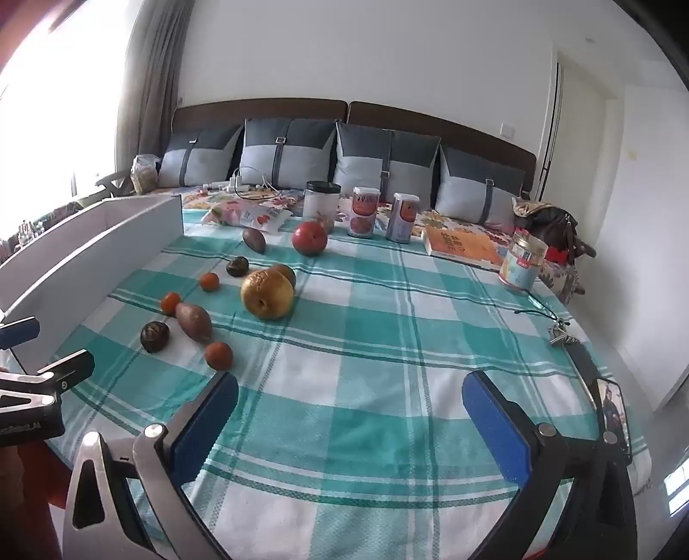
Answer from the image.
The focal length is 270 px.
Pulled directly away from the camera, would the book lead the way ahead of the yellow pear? Yes
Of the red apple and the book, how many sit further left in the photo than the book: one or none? One
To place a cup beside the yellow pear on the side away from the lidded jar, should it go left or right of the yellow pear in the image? Left
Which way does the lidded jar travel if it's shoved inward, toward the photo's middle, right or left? Left
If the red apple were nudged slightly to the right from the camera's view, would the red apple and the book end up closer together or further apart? Closer together
